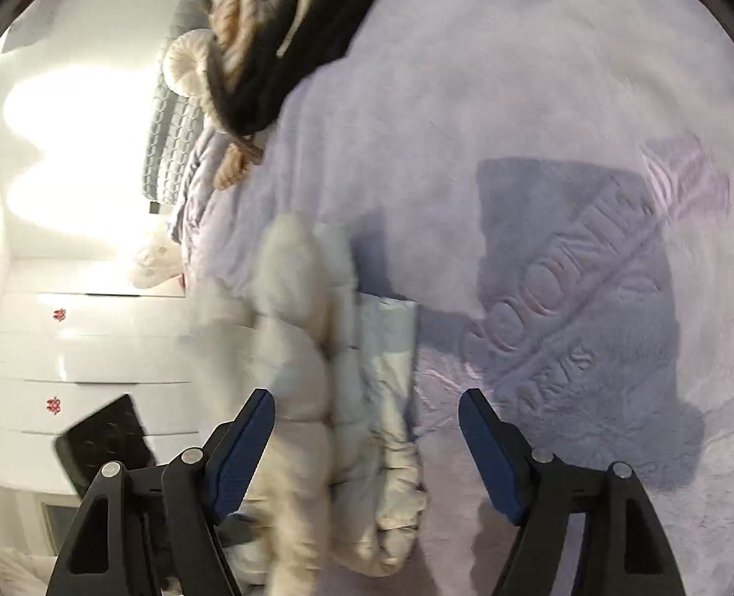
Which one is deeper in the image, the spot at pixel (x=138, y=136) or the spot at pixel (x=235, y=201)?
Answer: spot at pixel (x=138, y=136)
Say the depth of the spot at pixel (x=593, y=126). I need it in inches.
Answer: 3.2
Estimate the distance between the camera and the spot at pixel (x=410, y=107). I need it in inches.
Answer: 6.6
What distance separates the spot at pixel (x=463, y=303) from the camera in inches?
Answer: 5.5
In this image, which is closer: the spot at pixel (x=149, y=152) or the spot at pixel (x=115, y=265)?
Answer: spot at pixel (x=149, y=152)
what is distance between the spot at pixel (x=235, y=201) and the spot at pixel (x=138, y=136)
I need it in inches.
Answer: 56.7
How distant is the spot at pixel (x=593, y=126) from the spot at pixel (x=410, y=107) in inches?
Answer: 4.6
